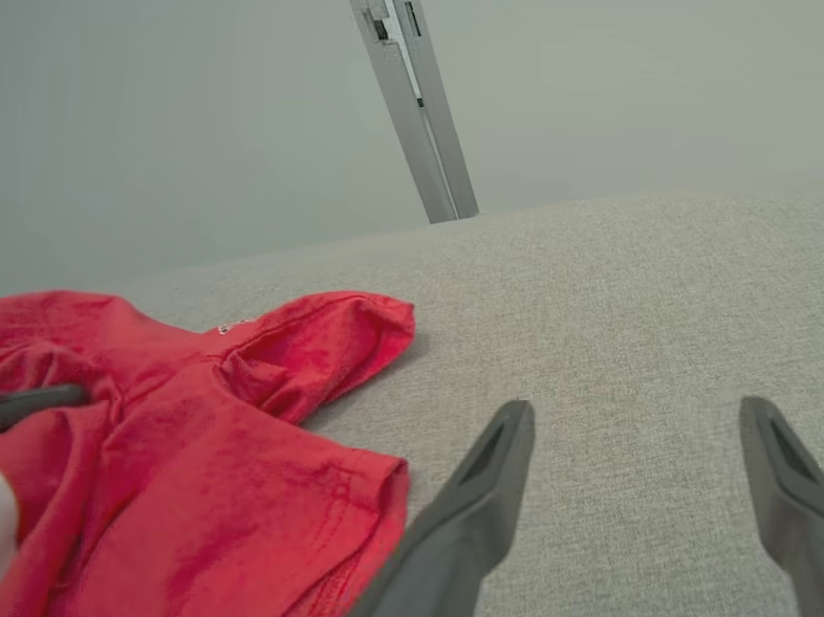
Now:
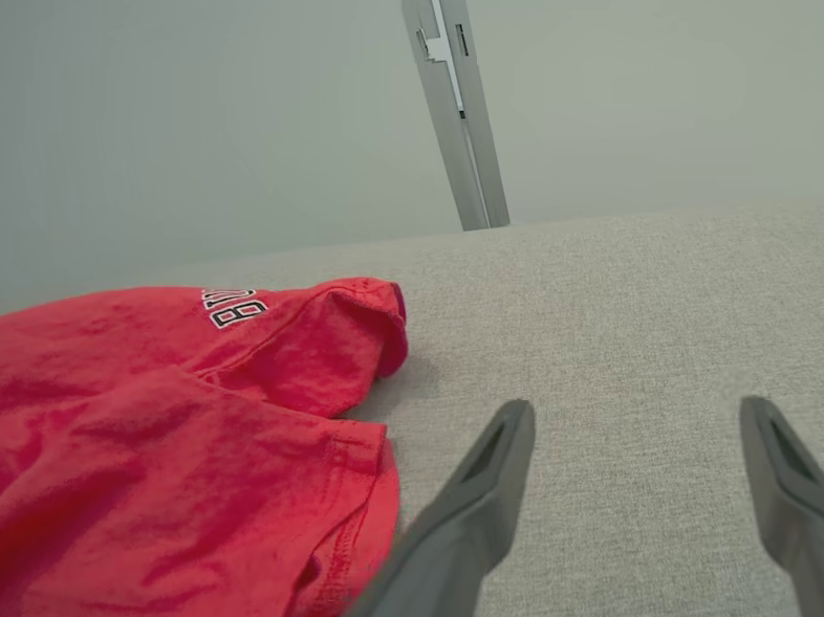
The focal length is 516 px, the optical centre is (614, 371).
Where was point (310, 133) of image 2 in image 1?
[258, 128]
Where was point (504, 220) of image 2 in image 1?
[471, 205]
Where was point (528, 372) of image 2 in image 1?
[485, 385]
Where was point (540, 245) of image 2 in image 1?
[501, 238]
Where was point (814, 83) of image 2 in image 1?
[790, 48]
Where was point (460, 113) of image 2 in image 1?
[418, 101]
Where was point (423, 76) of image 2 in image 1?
[374, 62]
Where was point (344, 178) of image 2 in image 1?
[298, 175]
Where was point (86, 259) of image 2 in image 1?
[35, 276]
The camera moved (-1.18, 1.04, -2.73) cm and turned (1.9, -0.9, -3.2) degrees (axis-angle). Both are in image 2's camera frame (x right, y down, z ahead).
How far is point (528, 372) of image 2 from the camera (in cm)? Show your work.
Same point in image 1: (485, 385)
Lens distortion: small
Without the rotation = (485, 385) rotated by (-1.9, 0.9, 3.2) degrees = (492, 395)
Shift in x = 492 - 528 = -36 px
Pixels from centre = 492 - 614 = -122 px
Depth = (focal length * move right - pixels from centre * move ahead) / shift = (516 * (-1.18) - (-122) * (-2.73)) / (-36) = (-608.88 - 333.06) / (-36) = -941.94 / (-36) = 26.2 cm
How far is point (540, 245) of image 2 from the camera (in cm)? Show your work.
Same point in image 1: (501, 238)
Lens distortion: small
Without the rotation = (501, 238) rotated by (-1.9, 0.9, 3.2) degrees = (517, 251)
Shift in x = 517 - 540 = -23 px
Pixels from centre = 517 - 614 = -97 px
Depth = (focal length * move right - pixels from centre * move ahead) / shift = (516 * (-1.18) - (-97) * (-2.73)) / (-23) = (-608.88 - 264.81) / (-23) = -873.69 / (-23) = 38.0 cm
